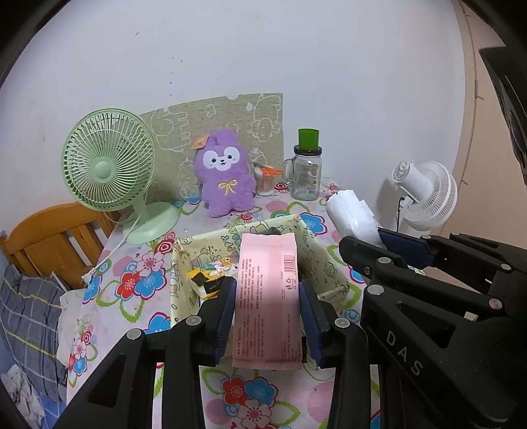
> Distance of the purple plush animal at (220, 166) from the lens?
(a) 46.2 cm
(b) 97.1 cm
(a) 46.2 cm
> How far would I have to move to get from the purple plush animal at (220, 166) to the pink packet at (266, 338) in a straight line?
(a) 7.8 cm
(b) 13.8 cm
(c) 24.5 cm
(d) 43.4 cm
(d) 43.4 cm
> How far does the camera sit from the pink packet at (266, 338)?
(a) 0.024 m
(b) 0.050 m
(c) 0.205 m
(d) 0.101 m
(d) 0.101 m
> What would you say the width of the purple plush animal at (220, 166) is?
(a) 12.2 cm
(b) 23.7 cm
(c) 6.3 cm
(a) 12.2 cm
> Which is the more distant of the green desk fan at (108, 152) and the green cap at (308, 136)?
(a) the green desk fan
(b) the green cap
(b) the green cap
